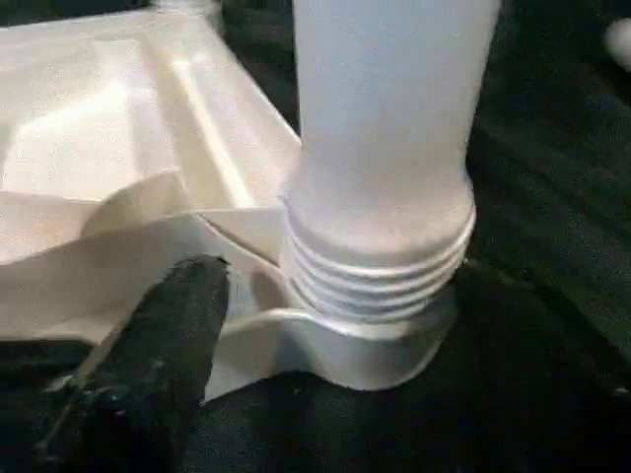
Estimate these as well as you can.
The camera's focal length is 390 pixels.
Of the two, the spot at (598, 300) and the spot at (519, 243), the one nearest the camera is the spot at (598, 300).
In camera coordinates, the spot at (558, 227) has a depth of 8.4 inches.
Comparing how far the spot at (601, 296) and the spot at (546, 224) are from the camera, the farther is the spot at (546, 224).
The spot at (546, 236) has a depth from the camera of 8.2 inches.
